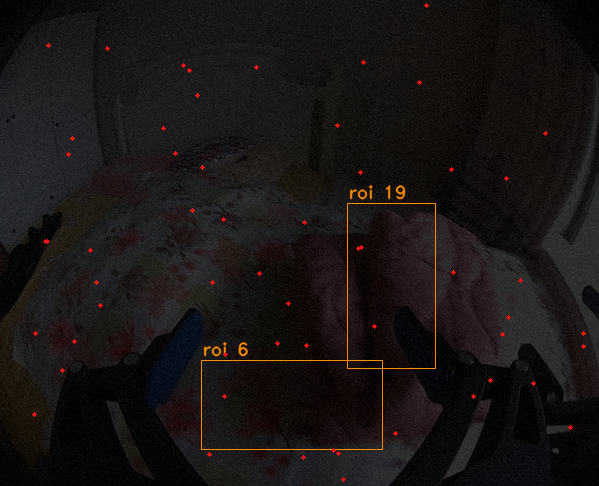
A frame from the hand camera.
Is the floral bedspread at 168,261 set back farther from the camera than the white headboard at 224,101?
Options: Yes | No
No
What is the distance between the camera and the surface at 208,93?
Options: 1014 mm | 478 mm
1014 mm
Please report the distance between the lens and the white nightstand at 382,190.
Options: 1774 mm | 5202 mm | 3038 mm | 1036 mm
1036 mm
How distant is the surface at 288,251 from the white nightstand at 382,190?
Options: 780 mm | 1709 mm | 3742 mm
780 mm
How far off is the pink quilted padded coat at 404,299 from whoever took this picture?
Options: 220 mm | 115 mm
220 mm
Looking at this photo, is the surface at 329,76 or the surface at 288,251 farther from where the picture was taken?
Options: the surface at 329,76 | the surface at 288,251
the surface at 329,76
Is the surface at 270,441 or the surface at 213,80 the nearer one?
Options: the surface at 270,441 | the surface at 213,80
the surface at 270,441
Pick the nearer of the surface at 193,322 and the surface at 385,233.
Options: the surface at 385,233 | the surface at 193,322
the surface at 193,322
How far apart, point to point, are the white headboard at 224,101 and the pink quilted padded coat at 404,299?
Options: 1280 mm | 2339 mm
1280 mm
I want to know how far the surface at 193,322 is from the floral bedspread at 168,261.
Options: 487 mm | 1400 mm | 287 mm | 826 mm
287 mm
